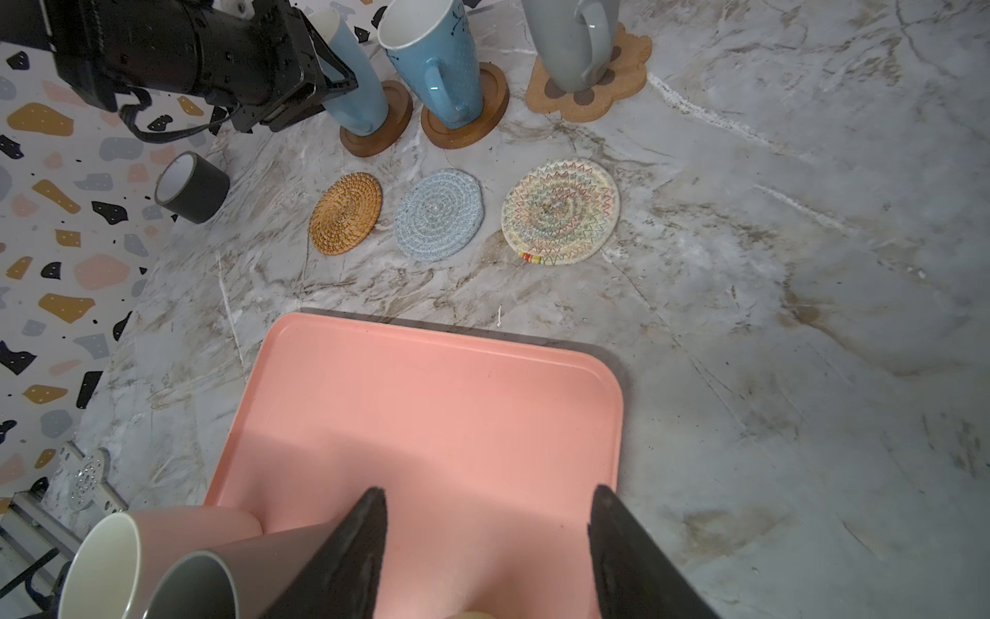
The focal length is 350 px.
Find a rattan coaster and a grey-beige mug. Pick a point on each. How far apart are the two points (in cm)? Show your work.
Rattan coaster: at (348, 207), depth ≈ 42.6 cm
Grey-beige mug: at (572, 27), depth ≈ 28.1 cm
Gap in the image plane ≈ 25.8 cm
Depth gap = 42.6 - 28.1 = 14.5 cm
Total distance = sqrt(gap in the image plane^2 + depth gap^2) = sqrt(25.8^2 + 14.5^2) = 29.6 cm
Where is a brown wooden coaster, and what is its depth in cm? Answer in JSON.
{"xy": [448, 138], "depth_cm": 39.5}
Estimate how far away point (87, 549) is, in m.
0.257
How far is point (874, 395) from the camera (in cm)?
20.4
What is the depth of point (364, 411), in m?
0.327
